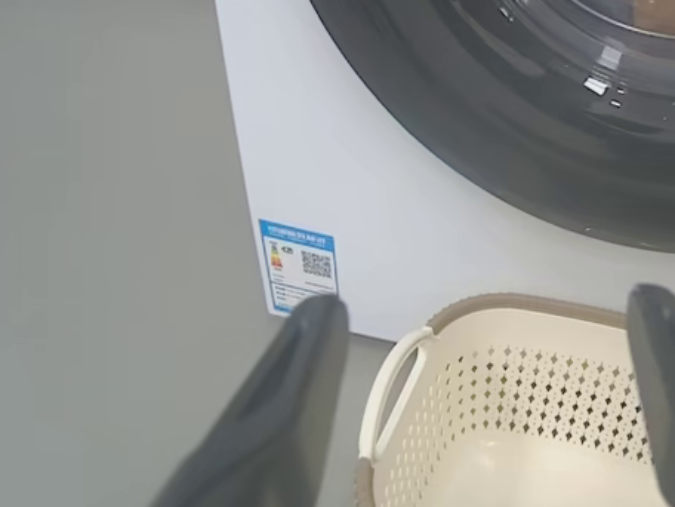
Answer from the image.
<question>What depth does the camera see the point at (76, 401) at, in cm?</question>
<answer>approximately 63.9cm</answer>
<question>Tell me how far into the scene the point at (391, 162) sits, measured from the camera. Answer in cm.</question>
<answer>approximately 50.7cm</answer>
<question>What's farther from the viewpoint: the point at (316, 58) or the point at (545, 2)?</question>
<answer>the point at (316, 58)</answer>
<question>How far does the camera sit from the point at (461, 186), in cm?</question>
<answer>approximately 49.7cm</answer>
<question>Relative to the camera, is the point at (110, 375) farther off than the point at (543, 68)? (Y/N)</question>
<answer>Y</answer>
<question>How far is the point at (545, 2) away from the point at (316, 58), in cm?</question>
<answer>approximately 15.4cm</answer>
